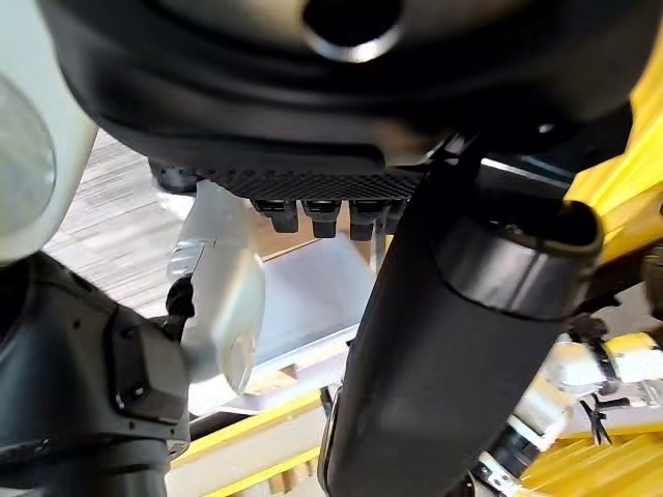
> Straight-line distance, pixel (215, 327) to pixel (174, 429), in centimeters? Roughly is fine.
about 10 cm
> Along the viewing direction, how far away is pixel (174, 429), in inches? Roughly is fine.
about 7 in
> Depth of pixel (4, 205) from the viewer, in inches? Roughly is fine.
about 4 in
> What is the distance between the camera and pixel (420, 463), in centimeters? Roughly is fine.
about 8 cm
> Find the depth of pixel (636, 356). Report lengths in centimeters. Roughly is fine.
about 33 cm
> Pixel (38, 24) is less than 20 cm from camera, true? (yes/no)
yes
